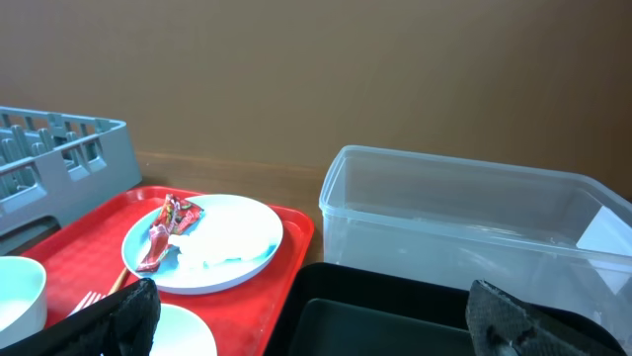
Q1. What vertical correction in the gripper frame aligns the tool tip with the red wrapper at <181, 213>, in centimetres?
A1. down: 15

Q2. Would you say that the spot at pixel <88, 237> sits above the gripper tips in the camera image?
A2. yes

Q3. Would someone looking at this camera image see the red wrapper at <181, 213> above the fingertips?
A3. yes

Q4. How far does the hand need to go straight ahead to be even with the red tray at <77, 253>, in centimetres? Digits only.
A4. 23

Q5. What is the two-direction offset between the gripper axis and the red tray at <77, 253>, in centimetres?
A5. left: 28, then down: 17

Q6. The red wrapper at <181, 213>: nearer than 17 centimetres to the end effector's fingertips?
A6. no

